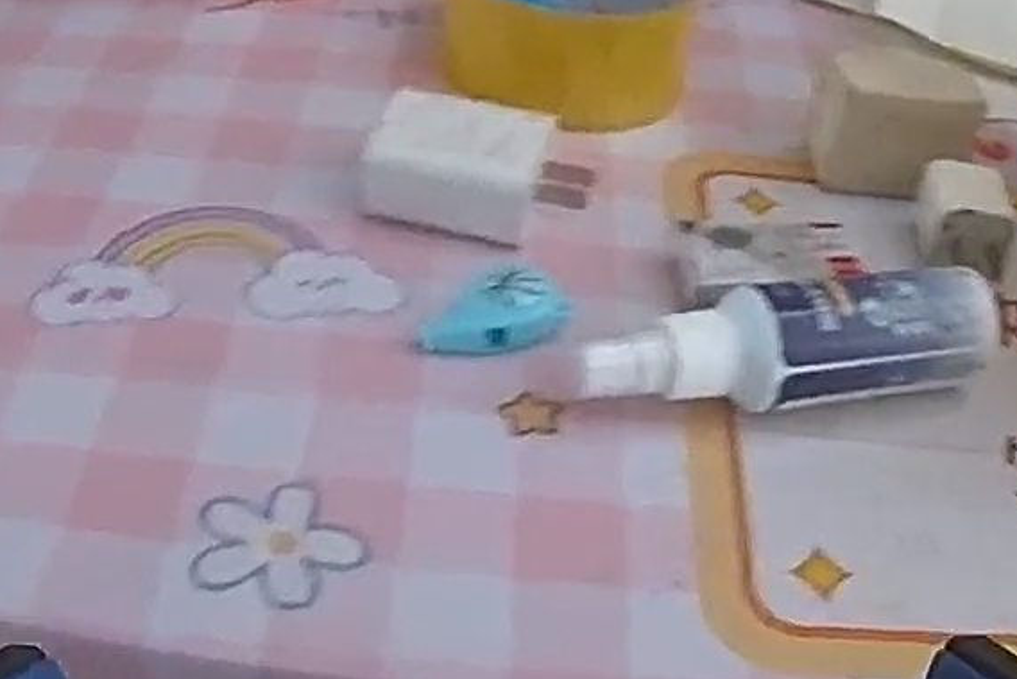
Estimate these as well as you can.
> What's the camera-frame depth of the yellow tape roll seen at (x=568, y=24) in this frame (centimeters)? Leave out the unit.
43.5
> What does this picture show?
A table with a pink and white checked cover holds a spray bottle lying on its side, a white plug-in charger, a small light blue object, some beige blocks and a round yellow item.
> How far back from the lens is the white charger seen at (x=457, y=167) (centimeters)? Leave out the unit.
39.0
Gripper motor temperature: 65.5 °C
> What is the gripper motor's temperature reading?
The gripper motor's temperature reads 65.5 °C.
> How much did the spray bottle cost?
Can't tell from the photo.
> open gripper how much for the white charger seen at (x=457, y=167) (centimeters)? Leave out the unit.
5.3
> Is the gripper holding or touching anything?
No, the gripper doesn't appear to be holding or touching anything.
